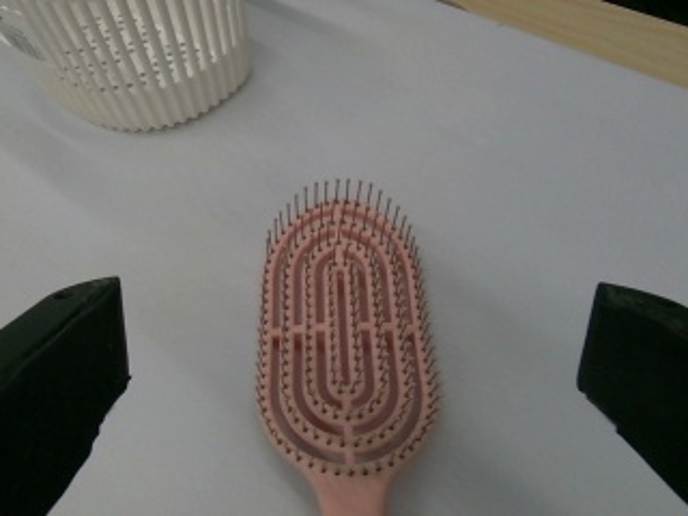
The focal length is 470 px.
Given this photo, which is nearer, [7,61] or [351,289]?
[351,289]

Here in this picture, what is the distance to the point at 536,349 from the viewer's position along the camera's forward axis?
0.672ft

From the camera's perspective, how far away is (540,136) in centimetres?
26.5

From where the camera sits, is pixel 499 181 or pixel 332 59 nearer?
pixel 499 181

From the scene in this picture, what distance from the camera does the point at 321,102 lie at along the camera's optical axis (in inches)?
10.91

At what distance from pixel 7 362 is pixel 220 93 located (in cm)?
23.6

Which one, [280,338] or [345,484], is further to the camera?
[280,338]

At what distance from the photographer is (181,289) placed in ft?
0.705

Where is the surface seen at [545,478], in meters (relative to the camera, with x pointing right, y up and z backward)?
(0.074, -0.082, -0.180)

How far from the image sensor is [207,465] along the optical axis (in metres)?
0.178

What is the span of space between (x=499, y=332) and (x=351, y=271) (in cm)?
6.9

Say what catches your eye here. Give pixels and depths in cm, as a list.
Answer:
- desk (514, 170): 25.3 cm

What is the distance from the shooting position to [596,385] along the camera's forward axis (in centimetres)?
9.0

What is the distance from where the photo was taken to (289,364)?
188 mm

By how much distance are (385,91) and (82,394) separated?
25.1cm

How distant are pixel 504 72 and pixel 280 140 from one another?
0.144 m

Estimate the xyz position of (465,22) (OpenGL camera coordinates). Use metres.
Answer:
(0.080, 0.156, -0.315)

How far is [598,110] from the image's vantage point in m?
0.275
